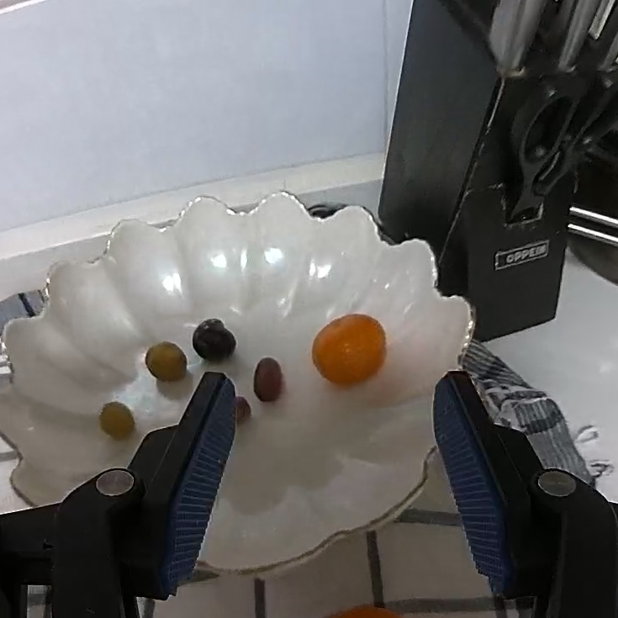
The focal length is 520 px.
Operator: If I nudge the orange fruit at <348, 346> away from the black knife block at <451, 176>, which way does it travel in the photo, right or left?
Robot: Left.
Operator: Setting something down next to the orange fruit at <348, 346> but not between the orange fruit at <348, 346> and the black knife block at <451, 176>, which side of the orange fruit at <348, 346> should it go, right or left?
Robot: Left.
